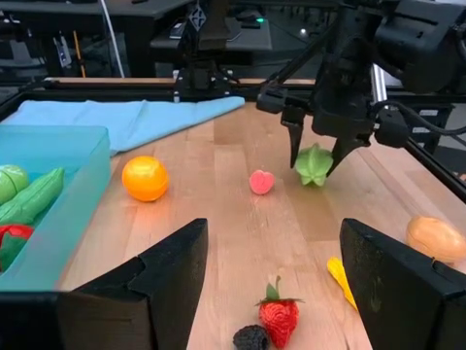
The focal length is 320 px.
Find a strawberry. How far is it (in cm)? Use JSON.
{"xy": [278, 309], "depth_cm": 24.5}
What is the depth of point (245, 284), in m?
0.29
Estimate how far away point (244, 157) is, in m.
0.49
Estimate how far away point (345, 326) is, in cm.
26.3
